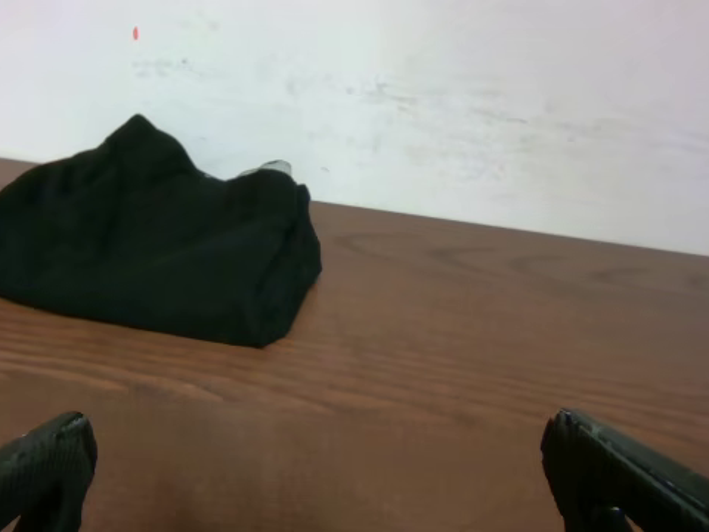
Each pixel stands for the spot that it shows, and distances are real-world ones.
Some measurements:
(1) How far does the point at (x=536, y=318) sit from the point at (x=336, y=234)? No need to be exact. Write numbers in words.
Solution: Twenty-three centimetres.
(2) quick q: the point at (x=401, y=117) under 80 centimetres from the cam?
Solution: Yes.
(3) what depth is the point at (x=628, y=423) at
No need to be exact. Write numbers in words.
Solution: Thirty-seven centimetres.
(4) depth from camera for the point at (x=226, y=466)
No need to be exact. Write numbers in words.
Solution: Twenty-seven centimetres.
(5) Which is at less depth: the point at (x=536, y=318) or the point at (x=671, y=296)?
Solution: The point at (x=536, y=318).
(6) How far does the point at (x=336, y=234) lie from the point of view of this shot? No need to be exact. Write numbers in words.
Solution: Fifty-five centimetres.
